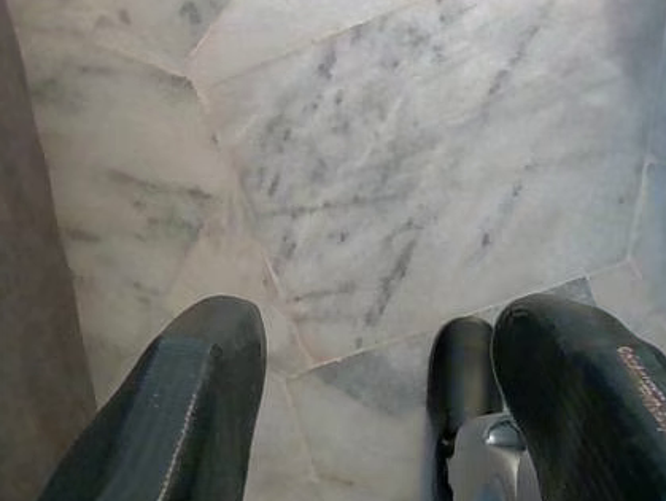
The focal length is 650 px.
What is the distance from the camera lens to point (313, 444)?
25.62 inches

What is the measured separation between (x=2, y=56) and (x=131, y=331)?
29.1 centimetres

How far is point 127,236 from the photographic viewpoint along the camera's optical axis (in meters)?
0.694

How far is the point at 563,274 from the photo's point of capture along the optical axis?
2.064ft

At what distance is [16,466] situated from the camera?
15.40 inches

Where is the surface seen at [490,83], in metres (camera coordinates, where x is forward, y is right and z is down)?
(0.652, 0.158, -0.167)

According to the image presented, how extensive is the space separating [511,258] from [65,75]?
51.4 centimetres

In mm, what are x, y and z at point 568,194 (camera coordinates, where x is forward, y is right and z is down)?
(634, 233, -55)

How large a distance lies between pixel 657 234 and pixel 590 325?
60.9 cm

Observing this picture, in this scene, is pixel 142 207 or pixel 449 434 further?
pixel 142 207

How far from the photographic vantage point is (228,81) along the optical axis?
688 millimetres

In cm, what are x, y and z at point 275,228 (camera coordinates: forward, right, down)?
(67.3, -5.9, -2.3)

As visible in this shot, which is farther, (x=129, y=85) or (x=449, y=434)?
(x=129, y=85)

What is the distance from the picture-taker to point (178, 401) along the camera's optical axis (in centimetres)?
6.7

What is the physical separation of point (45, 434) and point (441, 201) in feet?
1.353

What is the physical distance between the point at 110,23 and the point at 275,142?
0.229 metres

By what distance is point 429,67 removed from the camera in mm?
660

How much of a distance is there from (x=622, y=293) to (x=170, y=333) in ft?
2.009

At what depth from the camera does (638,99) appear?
0.632m

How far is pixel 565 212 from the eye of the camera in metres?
0.634

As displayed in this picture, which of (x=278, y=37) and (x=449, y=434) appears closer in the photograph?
(x=449, y=434)
